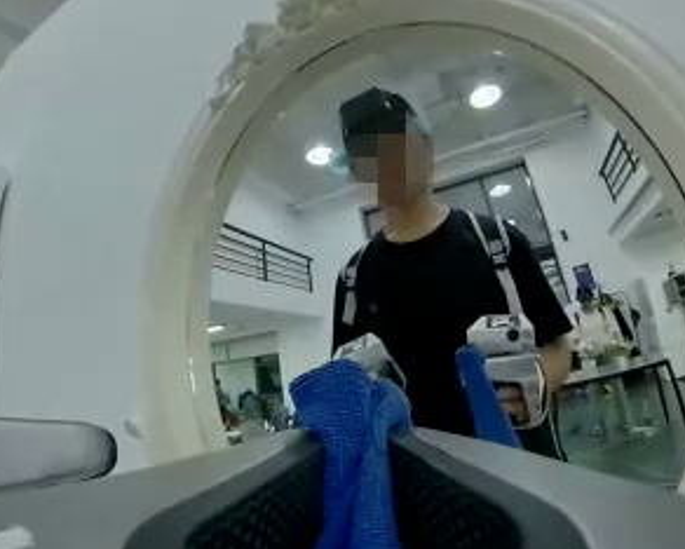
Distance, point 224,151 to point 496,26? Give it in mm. About 300 millimetres
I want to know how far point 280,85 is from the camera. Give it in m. About 0.360 metres
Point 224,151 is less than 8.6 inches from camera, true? Nope
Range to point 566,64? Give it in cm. About 23.0 centimetres
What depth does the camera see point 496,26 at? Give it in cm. About 25.5 centimetres
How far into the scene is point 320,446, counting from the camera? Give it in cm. About 9.5 centimetres
